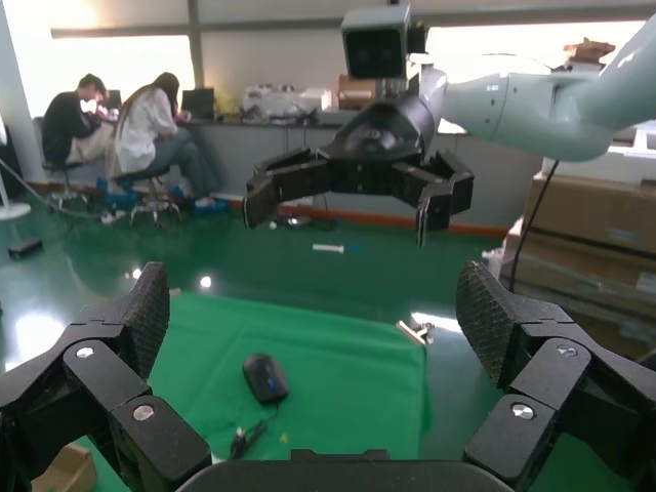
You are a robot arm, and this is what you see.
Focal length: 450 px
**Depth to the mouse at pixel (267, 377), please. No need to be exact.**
70 centimetres.

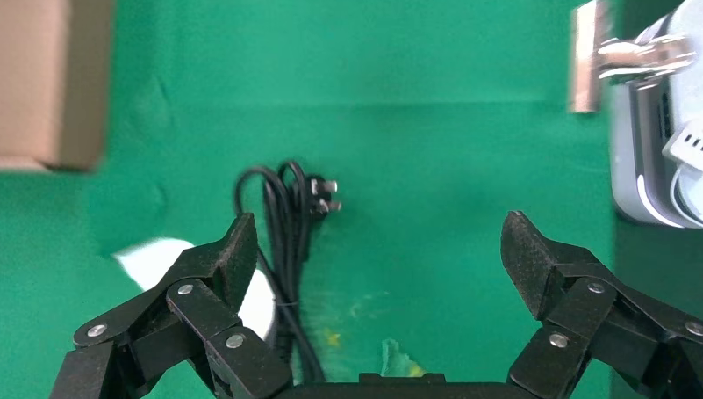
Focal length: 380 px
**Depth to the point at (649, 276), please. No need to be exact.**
26 centimetres.

